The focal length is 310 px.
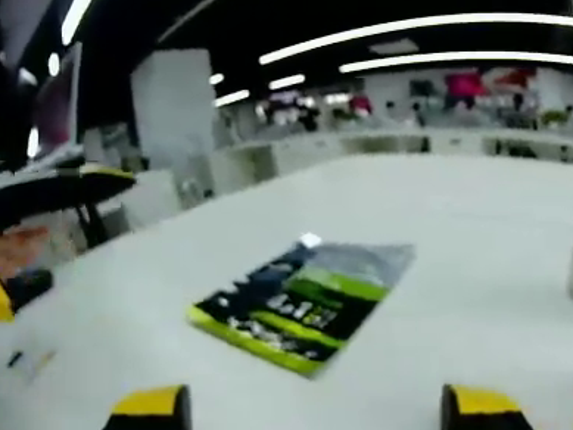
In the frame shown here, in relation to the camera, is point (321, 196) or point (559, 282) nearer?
point (559, 282)

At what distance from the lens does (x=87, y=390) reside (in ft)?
0.511

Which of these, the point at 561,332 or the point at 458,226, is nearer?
the point at 561,332

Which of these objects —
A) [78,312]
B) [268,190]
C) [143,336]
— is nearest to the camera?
[143,336]

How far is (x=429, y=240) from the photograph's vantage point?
28.8 cm

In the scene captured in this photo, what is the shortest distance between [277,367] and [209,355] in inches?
1.91

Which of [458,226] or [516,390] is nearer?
[516,390]

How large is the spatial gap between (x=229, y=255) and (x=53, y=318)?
0.228 meters

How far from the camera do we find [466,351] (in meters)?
0.138

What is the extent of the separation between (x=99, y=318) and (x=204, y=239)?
0.658ft

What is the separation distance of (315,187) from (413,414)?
1.795 feet

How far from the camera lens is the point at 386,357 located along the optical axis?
0.151 m

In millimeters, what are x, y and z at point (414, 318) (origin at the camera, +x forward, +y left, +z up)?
(177, -80, -65)

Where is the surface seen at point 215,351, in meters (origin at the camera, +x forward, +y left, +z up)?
(0.186, 0.048, -0.087)

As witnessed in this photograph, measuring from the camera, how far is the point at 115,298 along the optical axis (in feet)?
0.964

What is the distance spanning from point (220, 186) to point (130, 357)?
286.4cm

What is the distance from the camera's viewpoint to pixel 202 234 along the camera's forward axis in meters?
0.459

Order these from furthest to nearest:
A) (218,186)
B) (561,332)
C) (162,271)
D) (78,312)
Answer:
(218,186) → (162,271) → (78,312) → (561,332)

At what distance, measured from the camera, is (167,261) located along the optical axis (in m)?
0.371

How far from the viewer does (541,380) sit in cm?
9.8

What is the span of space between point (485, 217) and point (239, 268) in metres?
0.289

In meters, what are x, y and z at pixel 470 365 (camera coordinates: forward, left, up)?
(0.126, -0.094, -0.076)

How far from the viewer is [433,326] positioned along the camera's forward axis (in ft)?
0.543
